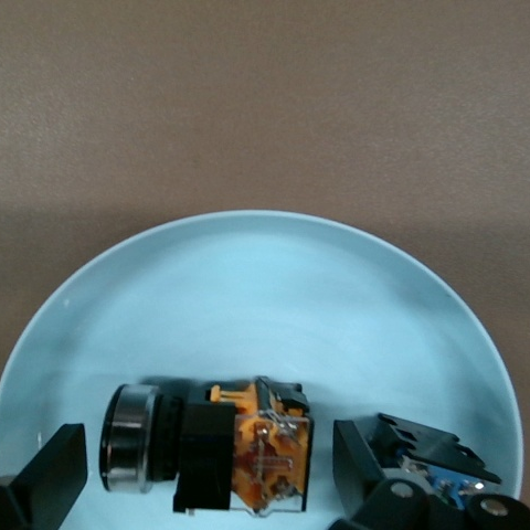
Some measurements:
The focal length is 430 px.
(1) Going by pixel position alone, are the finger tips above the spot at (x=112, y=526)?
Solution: yes
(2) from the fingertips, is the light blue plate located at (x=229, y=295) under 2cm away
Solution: no
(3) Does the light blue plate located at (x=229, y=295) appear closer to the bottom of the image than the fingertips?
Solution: no
